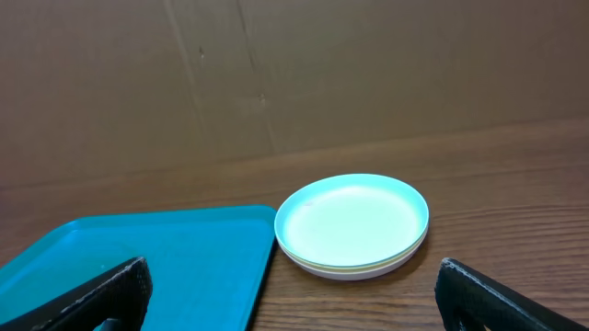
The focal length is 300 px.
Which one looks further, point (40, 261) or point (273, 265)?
point (40, 261)

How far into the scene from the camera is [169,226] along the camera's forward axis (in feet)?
1.549

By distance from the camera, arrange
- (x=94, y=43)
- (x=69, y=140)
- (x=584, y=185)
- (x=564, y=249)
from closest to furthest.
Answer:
(x=564, y=249)
(x=584, y=185)
(x=94, y=43)
(x=69, y=140)

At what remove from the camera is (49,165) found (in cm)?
76.8

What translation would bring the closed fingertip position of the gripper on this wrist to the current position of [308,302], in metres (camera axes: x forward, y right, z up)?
(0.202, 0.017, -0.103)

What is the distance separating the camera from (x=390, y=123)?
0.586 meters

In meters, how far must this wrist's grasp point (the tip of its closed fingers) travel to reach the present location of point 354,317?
0.214

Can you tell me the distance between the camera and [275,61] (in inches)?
22.40

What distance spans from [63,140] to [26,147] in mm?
124

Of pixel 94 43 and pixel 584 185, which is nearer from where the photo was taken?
pixel 584 185

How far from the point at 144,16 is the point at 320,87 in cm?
36.7

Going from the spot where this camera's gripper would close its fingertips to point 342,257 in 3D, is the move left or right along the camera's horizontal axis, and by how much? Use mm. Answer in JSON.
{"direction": "right", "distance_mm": 57}

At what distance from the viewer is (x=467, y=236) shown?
32.9 centimetres

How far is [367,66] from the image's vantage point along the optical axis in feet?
1.795

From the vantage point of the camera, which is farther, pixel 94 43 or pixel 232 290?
pixel 94 43

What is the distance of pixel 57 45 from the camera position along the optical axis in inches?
24.46

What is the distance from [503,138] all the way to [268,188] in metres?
0.412

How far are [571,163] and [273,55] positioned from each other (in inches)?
19.36

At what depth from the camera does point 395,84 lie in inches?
21.75

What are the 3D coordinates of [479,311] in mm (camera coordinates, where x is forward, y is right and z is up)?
(74, 47, -37)

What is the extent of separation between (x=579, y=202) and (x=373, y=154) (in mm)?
285

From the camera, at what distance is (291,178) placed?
1.761 ft

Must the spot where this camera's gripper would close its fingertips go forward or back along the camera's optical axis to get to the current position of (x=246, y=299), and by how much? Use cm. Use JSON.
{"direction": "forward", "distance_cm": 21.9}

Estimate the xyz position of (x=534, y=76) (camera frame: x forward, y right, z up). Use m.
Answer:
(0.511, 0.419, 0.152)

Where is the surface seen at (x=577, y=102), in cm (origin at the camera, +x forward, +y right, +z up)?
(51.8, 50.0, 10.8)

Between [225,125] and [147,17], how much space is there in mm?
250

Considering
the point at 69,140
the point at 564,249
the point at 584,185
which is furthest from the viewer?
the point at 69,140
